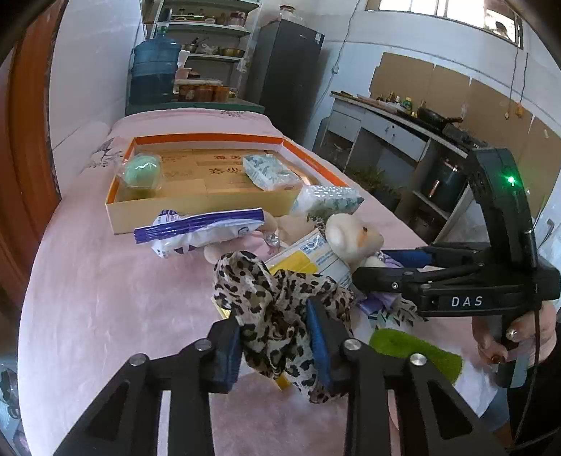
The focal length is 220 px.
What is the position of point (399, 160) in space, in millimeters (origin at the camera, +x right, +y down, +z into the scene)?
(851, -499, 1381)

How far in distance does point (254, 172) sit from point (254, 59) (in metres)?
2.420

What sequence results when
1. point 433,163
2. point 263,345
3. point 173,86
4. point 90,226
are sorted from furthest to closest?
point 433,163
point 173,86
point 90,226
point 263,345

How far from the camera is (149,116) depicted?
549 mm

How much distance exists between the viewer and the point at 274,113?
2.160 metres

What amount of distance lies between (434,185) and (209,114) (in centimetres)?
120.1

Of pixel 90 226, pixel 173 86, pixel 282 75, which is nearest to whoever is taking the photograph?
pixel 90 226

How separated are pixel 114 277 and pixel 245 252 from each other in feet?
0.382

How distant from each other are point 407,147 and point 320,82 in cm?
165.5

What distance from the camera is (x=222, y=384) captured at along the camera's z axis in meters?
0.058

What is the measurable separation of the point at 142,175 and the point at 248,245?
14.1 cm

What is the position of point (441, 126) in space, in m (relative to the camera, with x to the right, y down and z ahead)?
(0.906, -0.597, 0.914)

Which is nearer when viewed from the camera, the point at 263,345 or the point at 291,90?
the point at 263,345

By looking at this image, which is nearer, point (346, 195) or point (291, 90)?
point (346, 195)

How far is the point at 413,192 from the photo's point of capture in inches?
46.22

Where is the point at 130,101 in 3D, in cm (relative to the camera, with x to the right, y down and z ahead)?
(-78.4, -69.0, 83.1)

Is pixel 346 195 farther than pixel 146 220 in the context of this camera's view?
Yes

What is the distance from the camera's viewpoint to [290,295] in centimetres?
10.8

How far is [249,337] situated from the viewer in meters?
0.091

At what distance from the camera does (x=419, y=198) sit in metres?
1.185

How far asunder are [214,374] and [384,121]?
1.478m

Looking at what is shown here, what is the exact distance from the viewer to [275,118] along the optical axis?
2210 millimetres

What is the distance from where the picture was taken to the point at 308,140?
99.66 inches
